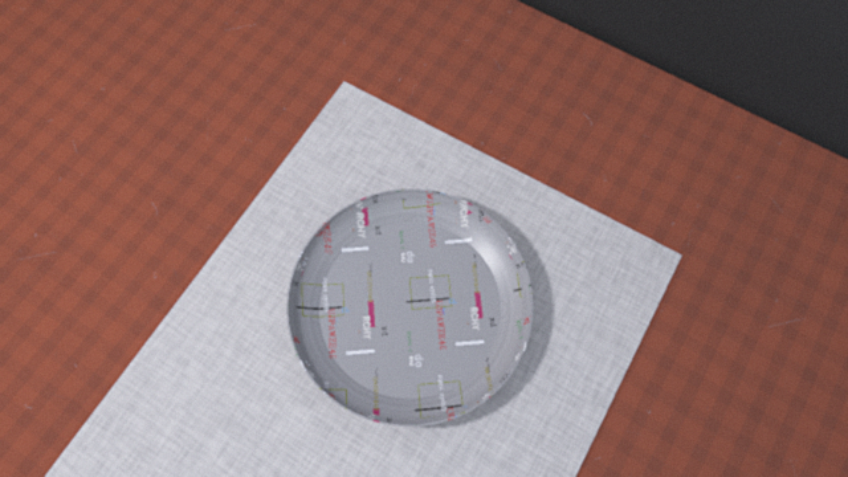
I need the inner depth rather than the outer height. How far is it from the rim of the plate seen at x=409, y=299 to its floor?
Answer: 18 mm.
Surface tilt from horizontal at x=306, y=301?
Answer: 33 deg.
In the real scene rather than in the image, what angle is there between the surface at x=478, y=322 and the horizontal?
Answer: 0 deg.
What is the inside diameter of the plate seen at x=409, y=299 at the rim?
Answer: 183 mm.
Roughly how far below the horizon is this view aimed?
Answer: 68 deg.
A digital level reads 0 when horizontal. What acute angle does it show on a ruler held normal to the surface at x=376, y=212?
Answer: 55 deg.
